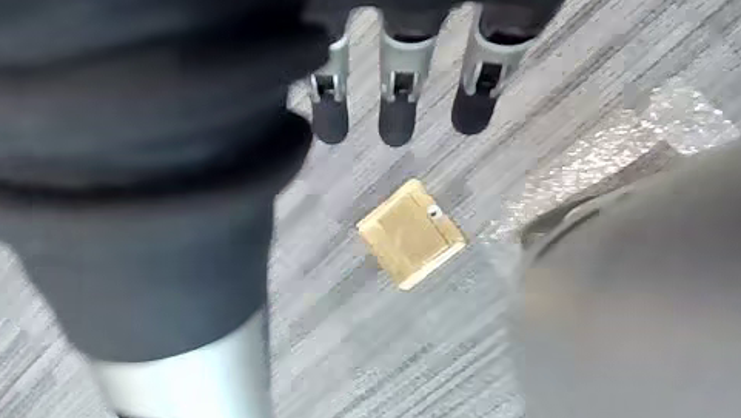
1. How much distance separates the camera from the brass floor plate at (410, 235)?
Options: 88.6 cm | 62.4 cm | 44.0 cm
62.4 cm
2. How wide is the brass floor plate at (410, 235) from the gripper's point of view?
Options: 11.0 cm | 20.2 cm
11.0 cm
